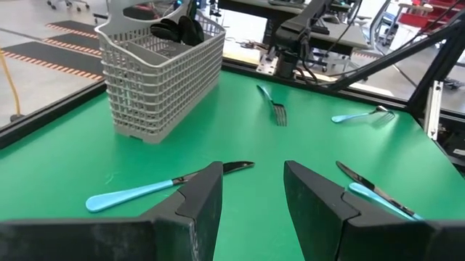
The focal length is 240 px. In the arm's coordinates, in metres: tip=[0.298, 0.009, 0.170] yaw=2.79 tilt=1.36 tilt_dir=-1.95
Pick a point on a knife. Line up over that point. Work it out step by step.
Knife: pixel (167, 184)
Going straight down, the gripper lands: below the image
Error right in the image ≈ -0.077 m
Error up in the image ≈ 0.150 m
Image right, in the arm's axes = (cos(yaw), sin(yaw)) = (cos(2.79), sin(2.79)) = (-0.939, 0.344)
Image up, in the arm's axes = (-sin(yaw), cos(yaw)) = (-0.344, -0.939)
Move = error right × image right + error up × image up = -0.077 × (-0.939, 0.344) + 0.150 × (-0.344, -0.939) = (0.021, -0.167) m
Target = tip + move = (0.298, 0.009) + (0.021, -0.167) = (0.319, -0.158) m
Length of the move = √(0.021² + (-0.167)²) = 0.168 m
Lined up before the move (within 0.02 m)? 0.168 ≥ 0.02, so no
